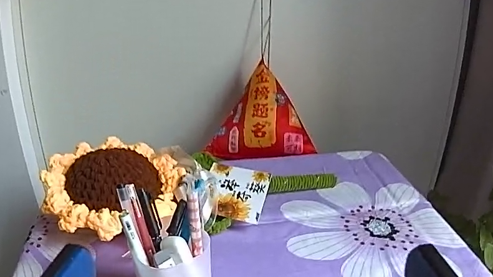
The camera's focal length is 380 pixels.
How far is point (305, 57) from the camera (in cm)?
82.0
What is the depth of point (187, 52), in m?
0.761
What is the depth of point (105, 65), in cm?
73.3
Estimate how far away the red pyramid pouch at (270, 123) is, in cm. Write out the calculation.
True size ~ 17.7 cm
Endpoints: (237, 104), (316, 151)
Apparent size = sqrt((316 - 237)**2 + (151 - 104)**2) = 92 px
Distance from the camera = focal length * true size / apparent size = 380 * 17.7 / 92 = 73.1 cm
